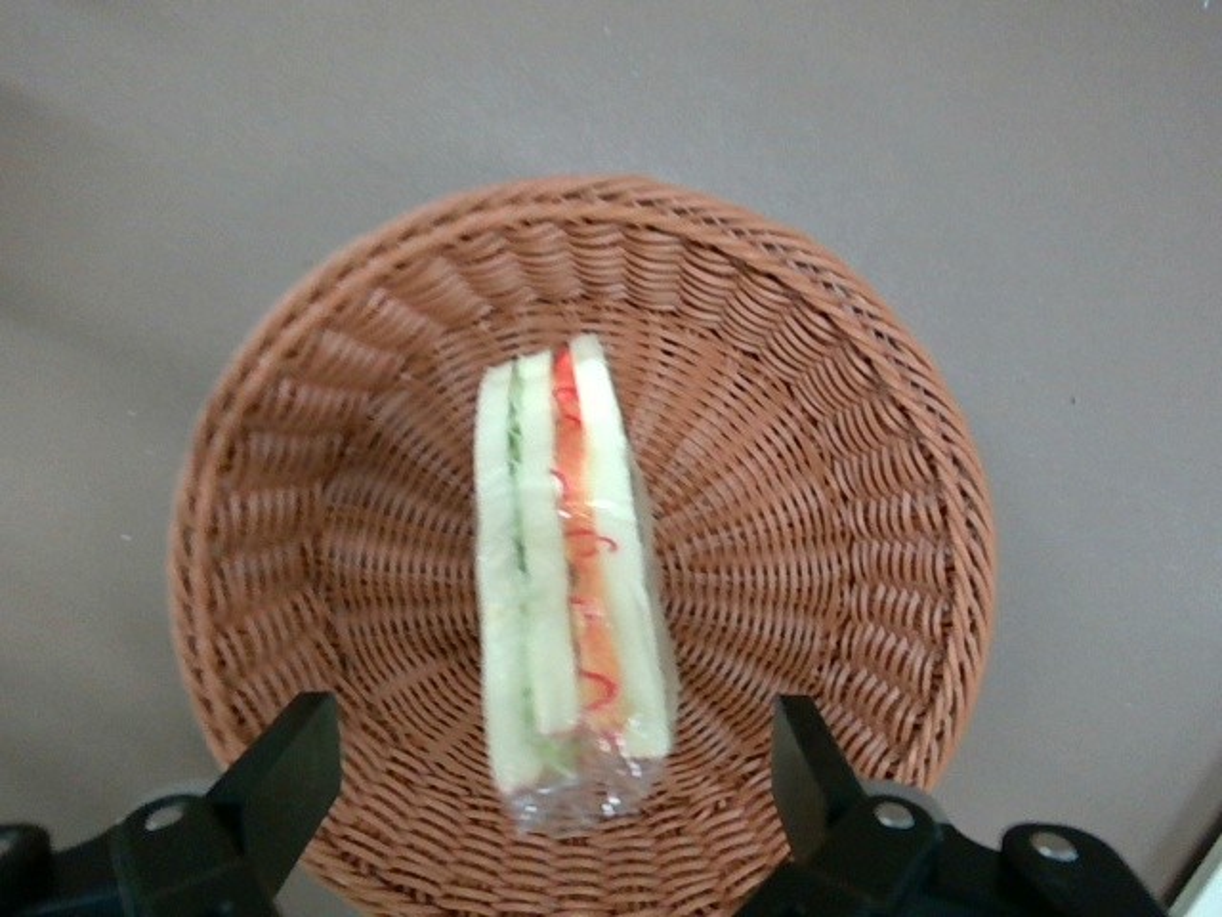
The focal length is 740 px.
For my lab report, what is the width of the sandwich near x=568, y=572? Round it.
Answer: 2 inches
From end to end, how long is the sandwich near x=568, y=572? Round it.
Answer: 6 inches
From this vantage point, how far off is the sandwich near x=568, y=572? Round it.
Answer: 8 inches
